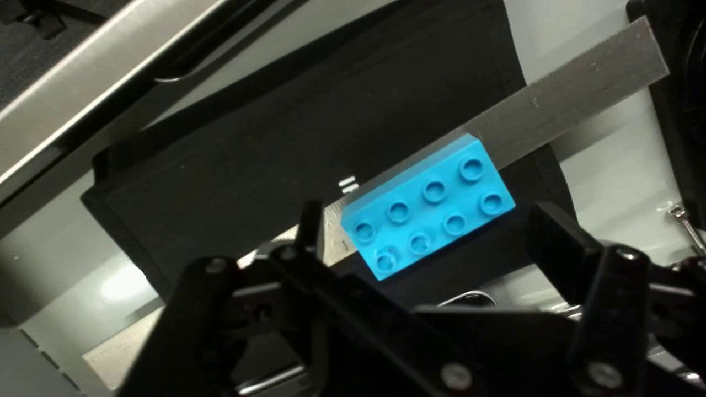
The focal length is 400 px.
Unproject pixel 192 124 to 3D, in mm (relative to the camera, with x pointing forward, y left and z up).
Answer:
(211, 84, 39)

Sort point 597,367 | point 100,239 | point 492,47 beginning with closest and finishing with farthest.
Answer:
point 597,367, point 492,47, point 100,239

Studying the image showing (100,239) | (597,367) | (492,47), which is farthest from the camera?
(100,239)

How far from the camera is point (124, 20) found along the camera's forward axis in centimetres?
15.7

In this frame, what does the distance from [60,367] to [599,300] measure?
0.339 m

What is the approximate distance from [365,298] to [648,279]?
76 mm

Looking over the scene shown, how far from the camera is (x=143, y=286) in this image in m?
0.268

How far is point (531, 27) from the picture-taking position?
0.218 meters

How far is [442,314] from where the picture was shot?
3.71 inches

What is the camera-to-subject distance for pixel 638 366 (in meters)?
0.069

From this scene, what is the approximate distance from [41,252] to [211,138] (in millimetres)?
154

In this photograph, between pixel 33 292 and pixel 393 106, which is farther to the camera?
pixel 33 292

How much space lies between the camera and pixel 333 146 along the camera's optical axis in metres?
0.212

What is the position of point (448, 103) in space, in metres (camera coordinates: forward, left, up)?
(0.205, -0.048, 0.049)

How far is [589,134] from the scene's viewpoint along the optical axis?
0.754ft

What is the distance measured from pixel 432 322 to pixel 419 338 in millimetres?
17

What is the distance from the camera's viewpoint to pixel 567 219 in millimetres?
141

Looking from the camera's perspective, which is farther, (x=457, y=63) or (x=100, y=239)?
(x=100, y=239)

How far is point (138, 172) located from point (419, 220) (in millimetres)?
151

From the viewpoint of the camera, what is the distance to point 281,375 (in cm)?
24.1

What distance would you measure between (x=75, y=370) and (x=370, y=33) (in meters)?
0.300

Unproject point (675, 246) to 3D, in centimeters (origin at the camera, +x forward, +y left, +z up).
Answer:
(23.9, -19.0, -2.7)

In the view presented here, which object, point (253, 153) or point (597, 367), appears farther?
point (253, 153)
